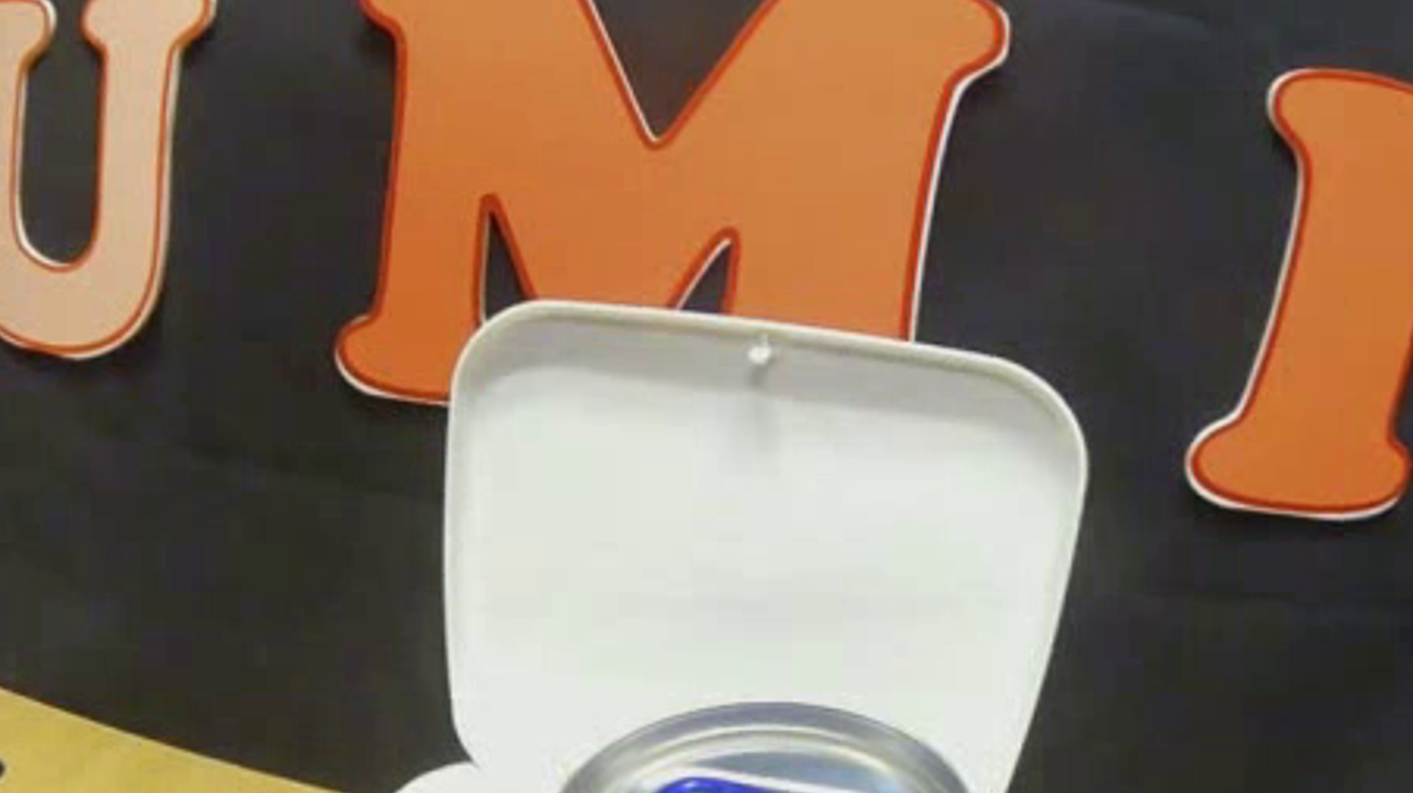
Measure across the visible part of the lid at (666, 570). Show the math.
Actual span ≈ 18.8 cm
Edge pixels: (446, 570), (1069, 570)
Apparent span = 1069 − 446 = 623 px
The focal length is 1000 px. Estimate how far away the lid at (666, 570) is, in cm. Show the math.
Distance from the camera = focal length × actual span / apparent span = 1000 × 18.8 / 623 = 30.2 cm
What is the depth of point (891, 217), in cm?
49.0
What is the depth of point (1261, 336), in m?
0.482
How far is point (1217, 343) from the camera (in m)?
0.488
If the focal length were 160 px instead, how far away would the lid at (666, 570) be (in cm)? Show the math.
Distance from the camera = focal length × actual span / apparent span = 160 × 18.8 / 623 = 4.8 cm
